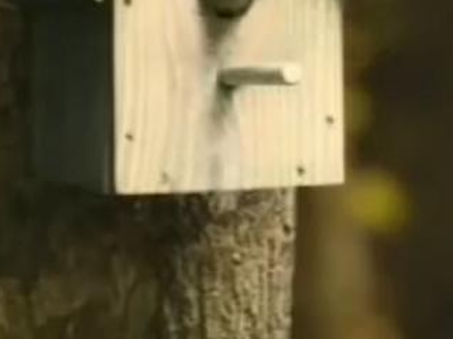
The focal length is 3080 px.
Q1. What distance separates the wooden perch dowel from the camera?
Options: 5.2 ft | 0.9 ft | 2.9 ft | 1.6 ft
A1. 5.2 ft

